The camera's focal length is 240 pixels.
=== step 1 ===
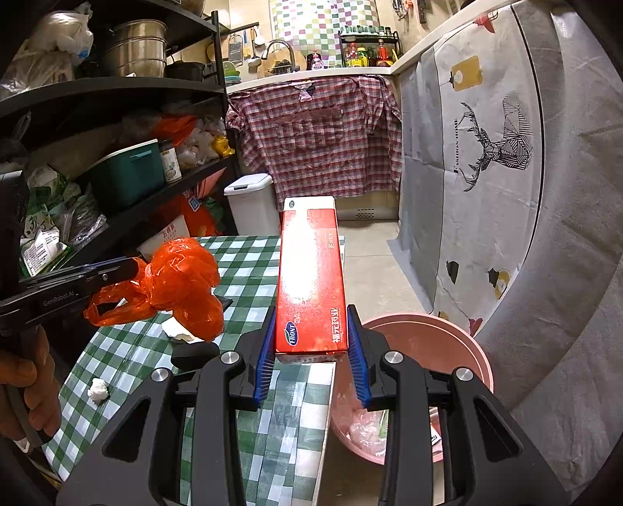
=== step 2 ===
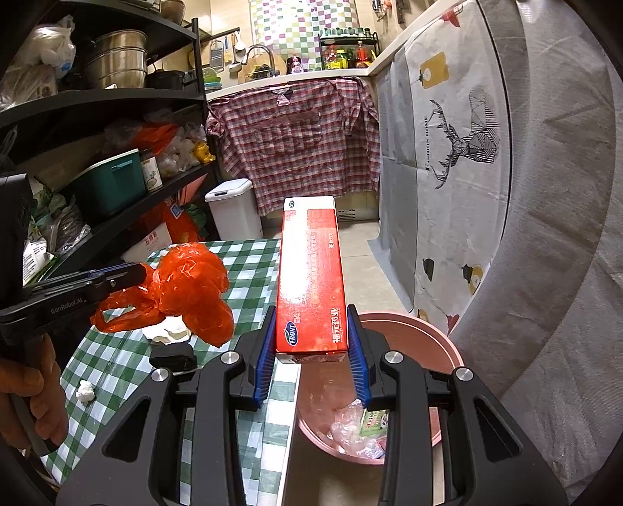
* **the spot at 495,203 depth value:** 11 inches
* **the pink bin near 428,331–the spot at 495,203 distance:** 9 inches
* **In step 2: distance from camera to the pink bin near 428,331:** 13 inches
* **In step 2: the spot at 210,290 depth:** 7 inches
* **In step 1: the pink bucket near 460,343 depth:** 12 inches
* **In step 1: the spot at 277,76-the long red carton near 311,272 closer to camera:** the long red carton near 311,272
